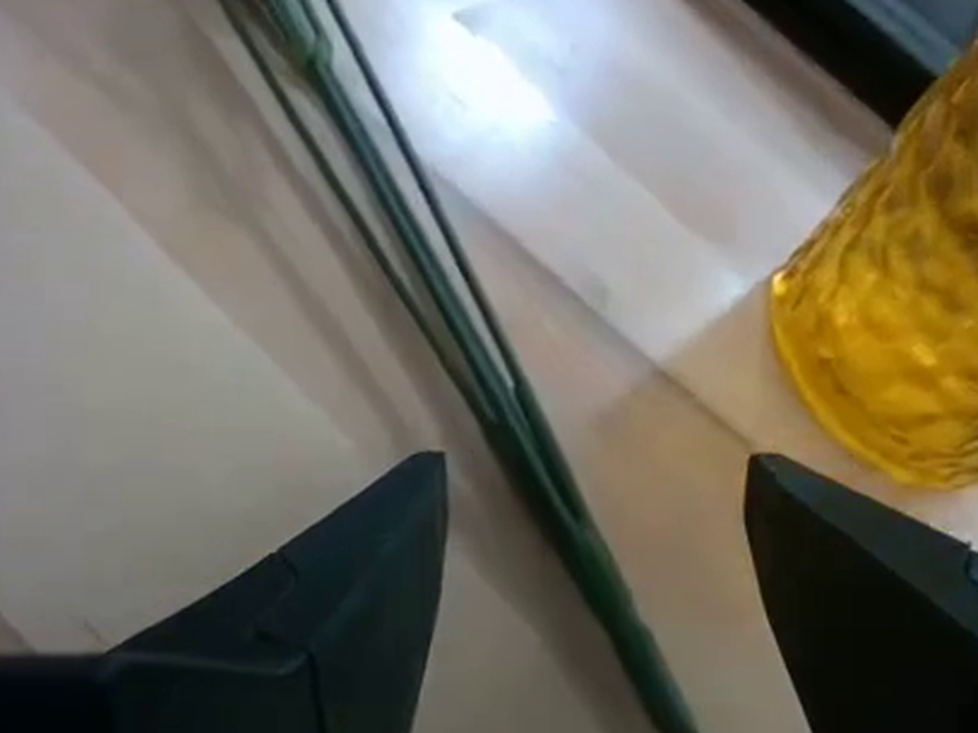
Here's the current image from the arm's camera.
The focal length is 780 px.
In this wrist-cam shot, should you move up or down to point straight at the green stem at pixel x=407, y=248? Answer: Up
Which way to the green stem at pixel x=407, y=248 from the tool tip, left or right? Answer: Left
What distance along the pointing axis separates the jaws from the green stem at pixel x=407, y=248? Answer: 3.3 centimeters
